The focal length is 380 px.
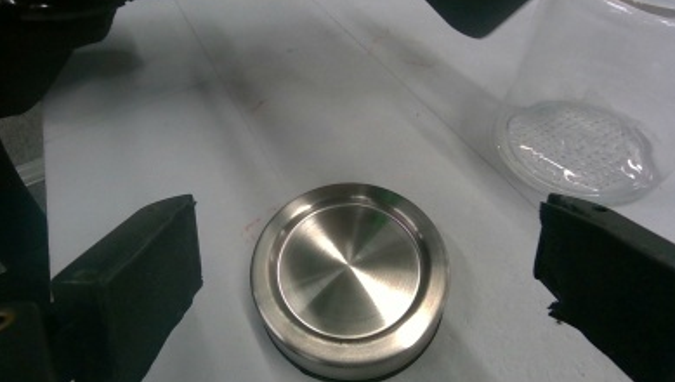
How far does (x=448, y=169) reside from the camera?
18.4 cm

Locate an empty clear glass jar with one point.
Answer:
[602, 92]

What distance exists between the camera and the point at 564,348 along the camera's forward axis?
13.3 cm

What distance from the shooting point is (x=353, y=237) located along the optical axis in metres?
0.144

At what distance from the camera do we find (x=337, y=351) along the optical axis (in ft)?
0.395

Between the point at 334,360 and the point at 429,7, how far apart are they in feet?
0.823

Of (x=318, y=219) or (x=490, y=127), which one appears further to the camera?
(x=490, y=127)

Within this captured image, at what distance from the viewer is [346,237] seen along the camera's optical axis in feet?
0.473

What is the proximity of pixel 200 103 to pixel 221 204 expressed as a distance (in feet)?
0.255

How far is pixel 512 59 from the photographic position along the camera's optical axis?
233 mm

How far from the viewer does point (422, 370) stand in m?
0.132

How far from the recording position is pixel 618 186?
17.1 centimetres

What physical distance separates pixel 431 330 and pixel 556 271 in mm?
51

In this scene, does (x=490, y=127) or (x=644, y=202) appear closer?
(x=644, y=202)

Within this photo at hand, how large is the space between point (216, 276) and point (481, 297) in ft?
0.351

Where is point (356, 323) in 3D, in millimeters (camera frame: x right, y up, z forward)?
(6, -44, 125)

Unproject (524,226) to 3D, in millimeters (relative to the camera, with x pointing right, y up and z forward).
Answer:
(81, -15, 163)

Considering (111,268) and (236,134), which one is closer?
(111,268)
